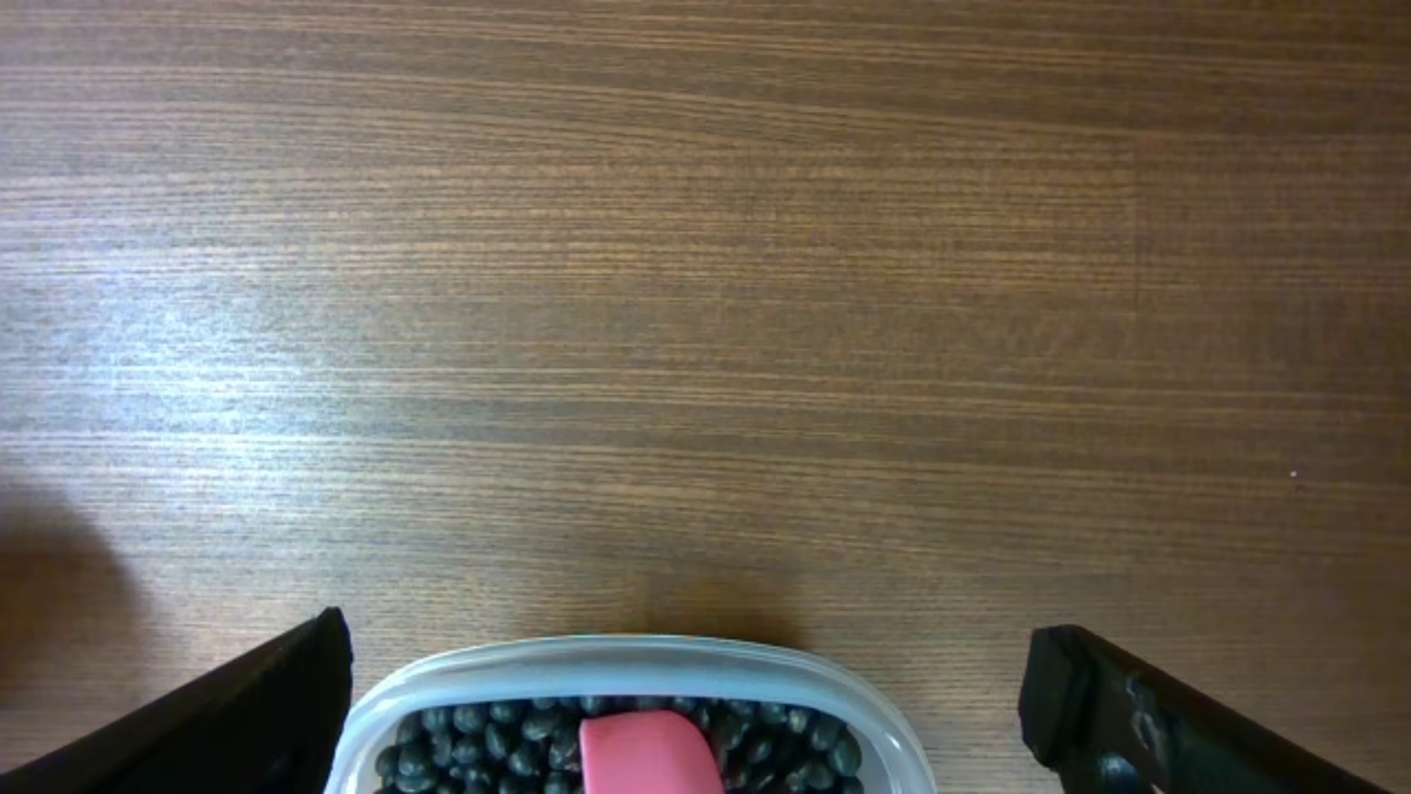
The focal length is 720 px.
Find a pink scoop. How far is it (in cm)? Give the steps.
Location: (644, 748)
Opposite edges: (583, 752), (708, 752)
Size in the image = 708 - 583 = 125 px
Actual size ≈ 3.3 cm
Depth = focal length · actual size / size in the image = 720 · 3.3 / 125 = 19.0 cm
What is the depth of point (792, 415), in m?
0.247
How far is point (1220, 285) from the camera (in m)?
0.243
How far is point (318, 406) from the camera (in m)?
0.252
